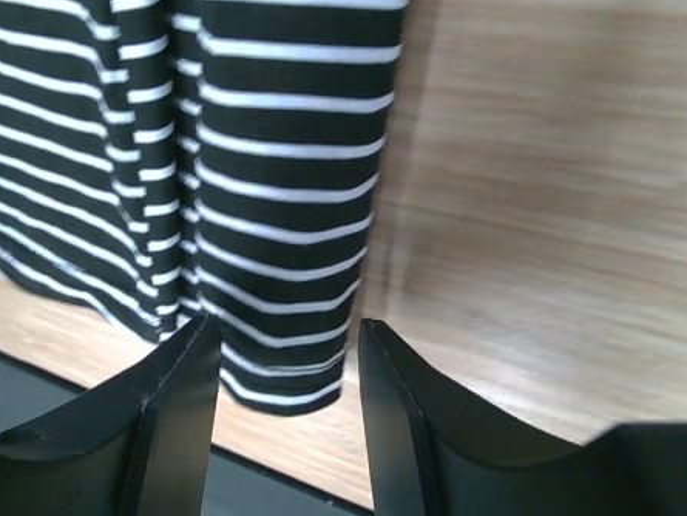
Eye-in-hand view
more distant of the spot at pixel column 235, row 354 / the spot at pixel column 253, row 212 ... The spot at pixel column 235, row 354
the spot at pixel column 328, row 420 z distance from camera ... 0.193 m
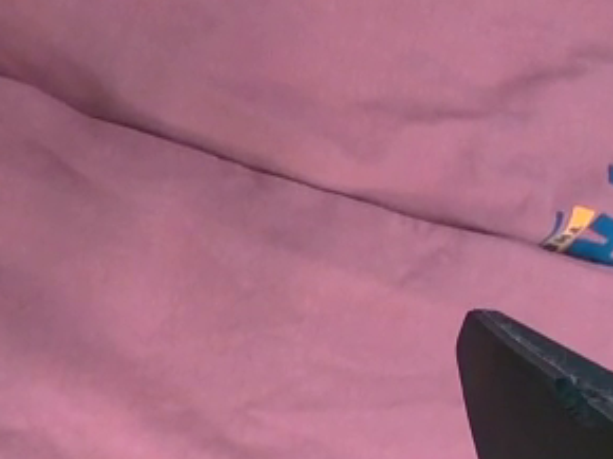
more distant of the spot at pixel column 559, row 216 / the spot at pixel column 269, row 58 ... The spot at pixel column 559, row 216
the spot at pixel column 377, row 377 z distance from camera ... 0.281 m
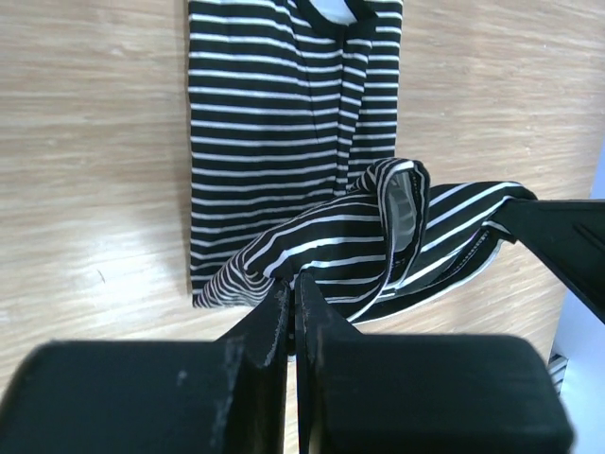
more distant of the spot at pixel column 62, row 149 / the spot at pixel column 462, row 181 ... The spot at pixel column 462, row 181
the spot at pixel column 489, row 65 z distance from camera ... 0.347 m
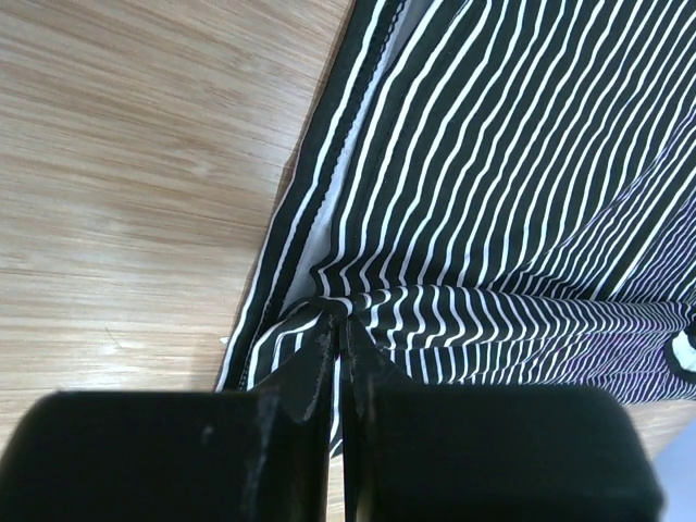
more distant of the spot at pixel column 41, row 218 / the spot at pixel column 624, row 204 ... The spot at pixel column 624, row 204
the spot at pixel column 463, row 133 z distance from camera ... 0.164 m
